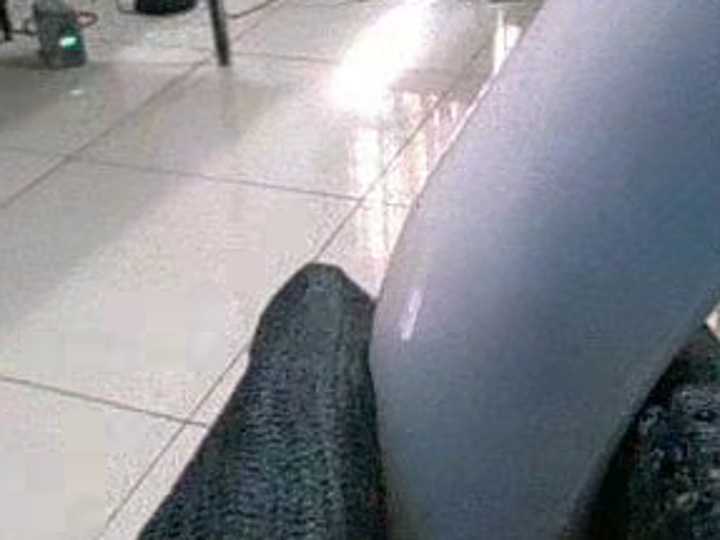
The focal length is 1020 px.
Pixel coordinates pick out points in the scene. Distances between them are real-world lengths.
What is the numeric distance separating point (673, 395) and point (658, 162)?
0.017 m

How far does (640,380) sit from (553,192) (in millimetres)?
14

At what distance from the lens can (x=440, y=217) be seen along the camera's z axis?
0.244 feet

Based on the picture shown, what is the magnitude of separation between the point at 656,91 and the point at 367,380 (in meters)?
0.030

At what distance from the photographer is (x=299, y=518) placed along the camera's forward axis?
0.061 meters

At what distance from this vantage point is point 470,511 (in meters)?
0.074

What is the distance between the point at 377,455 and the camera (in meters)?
0.073

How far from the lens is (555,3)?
7.1cm

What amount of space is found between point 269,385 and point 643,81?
0.033 meters

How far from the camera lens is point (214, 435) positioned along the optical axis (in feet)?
0.232

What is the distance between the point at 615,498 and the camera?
72 millimetres

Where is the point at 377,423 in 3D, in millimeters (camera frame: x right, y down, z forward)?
(1, 11, 75)

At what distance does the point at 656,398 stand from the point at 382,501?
0.021 meters

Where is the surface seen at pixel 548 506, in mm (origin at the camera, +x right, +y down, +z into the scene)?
(13, 17, 73)

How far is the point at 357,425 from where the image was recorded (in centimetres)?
7.2

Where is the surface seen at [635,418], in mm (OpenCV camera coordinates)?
(19, 10, 72)

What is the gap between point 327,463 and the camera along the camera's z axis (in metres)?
0.066

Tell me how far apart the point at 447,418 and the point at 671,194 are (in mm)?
22
